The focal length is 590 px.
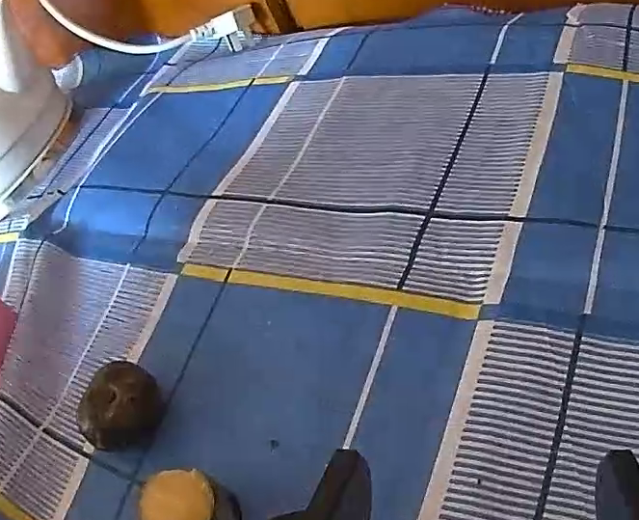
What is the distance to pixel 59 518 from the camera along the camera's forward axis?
0.822 feet

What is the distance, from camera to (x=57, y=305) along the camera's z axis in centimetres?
34.5

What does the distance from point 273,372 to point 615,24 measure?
271 mm

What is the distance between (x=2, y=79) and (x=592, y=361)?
471mm

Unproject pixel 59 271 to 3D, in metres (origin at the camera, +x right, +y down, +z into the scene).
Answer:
(-0.172, 0.004, 0.362)

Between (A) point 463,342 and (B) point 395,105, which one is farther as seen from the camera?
(B) point 395,105

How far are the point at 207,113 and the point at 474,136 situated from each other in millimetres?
202

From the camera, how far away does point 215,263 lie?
307mm

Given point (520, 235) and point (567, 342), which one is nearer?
point (567, 342)

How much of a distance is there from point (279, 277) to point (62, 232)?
195 millimetres

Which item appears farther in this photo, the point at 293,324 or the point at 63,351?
the point at 63,351

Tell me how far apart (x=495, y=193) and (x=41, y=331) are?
27.0 centimetres

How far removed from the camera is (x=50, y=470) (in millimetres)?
271

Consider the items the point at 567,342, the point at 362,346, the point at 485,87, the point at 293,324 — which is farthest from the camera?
the point at 485,87

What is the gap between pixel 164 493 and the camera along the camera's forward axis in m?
0.207

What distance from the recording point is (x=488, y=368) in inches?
8.21

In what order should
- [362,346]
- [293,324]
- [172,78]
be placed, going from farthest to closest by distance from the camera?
[172,78], [293,324], [362,346]

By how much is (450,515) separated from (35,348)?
0.259 m

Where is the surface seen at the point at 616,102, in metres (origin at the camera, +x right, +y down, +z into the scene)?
(0.144, -0.082, 0.263)

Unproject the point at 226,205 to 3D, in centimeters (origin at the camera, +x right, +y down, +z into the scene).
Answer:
(-5.3, -3.0, 32.9)

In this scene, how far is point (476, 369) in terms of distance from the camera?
21.0 cm

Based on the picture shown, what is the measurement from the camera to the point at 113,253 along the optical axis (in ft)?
1.150

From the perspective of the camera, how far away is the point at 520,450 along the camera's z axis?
185 millimetres
